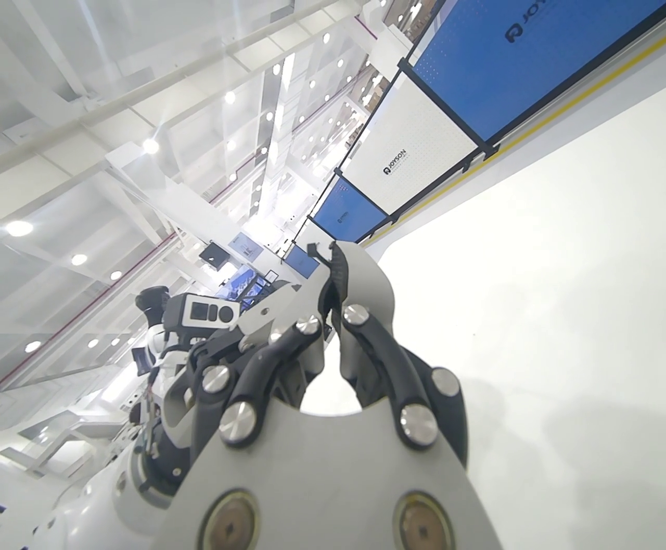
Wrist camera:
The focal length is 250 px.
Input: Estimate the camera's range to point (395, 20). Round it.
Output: 754 cm
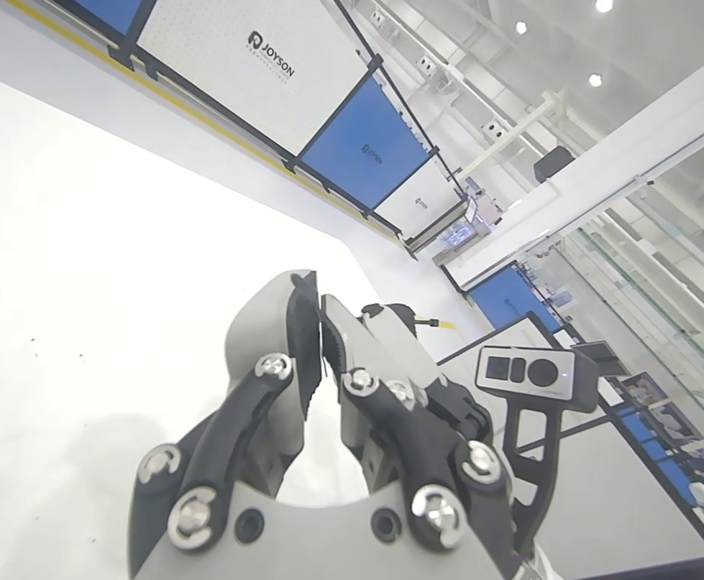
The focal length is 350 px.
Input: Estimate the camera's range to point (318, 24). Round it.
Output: 174 cm
